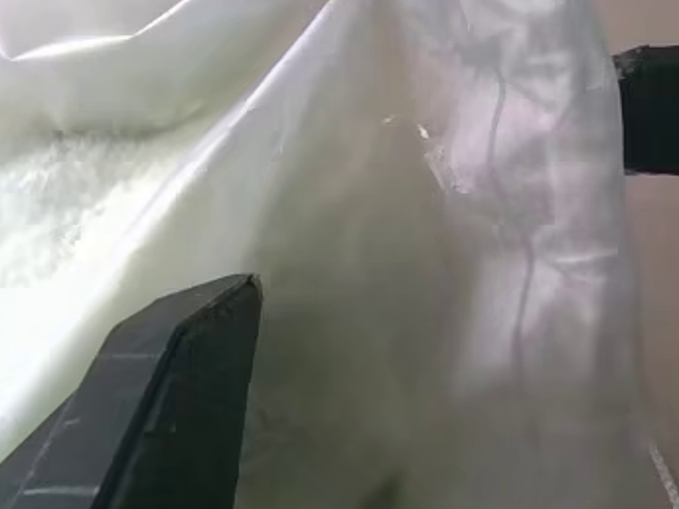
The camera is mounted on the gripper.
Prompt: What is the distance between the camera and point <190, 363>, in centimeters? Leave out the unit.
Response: 7.6

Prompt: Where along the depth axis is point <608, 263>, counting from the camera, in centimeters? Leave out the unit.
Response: 10.4

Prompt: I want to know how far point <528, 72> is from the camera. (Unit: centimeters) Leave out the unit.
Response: 10.4

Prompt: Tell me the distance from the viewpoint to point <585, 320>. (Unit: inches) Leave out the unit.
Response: 4.2

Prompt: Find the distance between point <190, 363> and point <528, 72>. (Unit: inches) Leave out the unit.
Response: 2.3

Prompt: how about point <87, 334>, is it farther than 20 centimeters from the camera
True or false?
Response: false

